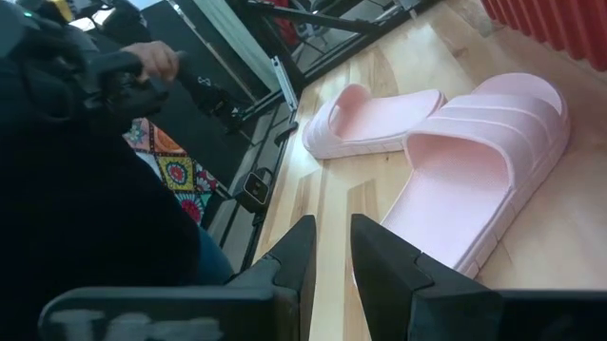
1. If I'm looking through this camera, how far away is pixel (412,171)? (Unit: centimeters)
about 28.9 cm
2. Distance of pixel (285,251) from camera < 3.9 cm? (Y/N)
N
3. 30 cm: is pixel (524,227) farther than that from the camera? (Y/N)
N
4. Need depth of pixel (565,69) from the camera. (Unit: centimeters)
about 30.0 cm
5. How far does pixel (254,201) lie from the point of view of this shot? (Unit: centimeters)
about 46.0 cm
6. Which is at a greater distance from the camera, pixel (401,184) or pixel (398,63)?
pixel (398,63)
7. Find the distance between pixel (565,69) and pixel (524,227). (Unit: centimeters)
about 18.9 cm
